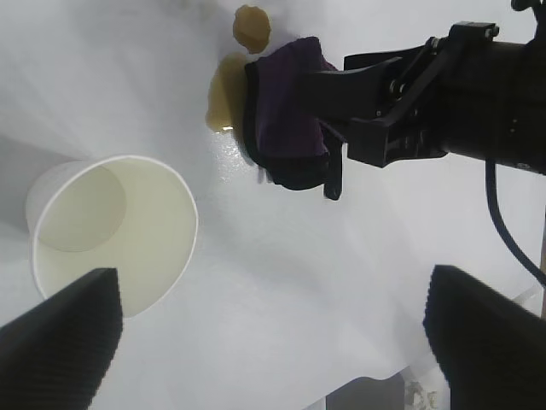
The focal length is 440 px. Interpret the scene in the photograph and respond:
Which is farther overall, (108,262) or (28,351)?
(108,262)

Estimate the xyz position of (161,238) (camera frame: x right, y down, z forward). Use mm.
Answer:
(-58, 23, 219)

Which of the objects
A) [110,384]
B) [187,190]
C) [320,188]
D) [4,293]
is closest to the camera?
[187,190]

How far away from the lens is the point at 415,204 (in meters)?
0.431

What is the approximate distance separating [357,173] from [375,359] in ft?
0.633

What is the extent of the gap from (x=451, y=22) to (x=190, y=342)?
35.5cm

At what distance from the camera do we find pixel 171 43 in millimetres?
255

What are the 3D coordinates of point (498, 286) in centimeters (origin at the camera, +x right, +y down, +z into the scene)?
(28.7, 12.2, 57.9)

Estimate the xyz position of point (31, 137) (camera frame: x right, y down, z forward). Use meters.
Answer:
(-0.122, -0.027, 0.219)

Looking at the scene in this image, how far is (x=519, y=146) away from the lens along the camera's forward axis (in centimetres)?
19.2

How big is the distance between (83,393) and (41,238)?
0.485ft

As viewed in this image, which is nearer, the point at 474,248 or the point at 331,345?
the point at 331,345

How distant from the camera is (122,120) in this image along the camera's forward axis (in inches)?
9.63

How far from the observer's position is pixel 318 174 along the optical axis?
1.041 feet

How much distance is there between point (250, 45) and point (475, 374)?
0.239 m

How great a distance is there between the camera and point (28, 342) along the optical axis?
0.267ft

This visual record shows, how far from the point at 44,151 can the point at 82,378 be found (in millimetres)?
156

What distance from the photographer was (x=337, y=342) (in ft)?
1.292

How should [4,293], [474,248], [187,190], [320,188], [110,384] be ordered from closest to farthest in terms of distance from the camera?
1. [187,190]
2. [4,293]
3. [110,384]
4. [320,188]
5. [474,248]

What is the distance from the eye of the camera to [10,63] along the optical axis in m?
0.209

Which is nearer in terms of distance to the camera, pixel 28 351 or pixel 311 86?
pixel 28 351

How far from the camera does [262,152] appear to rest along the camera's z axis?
0.292 m

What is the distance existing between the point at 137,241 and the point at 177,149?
6.4 cm
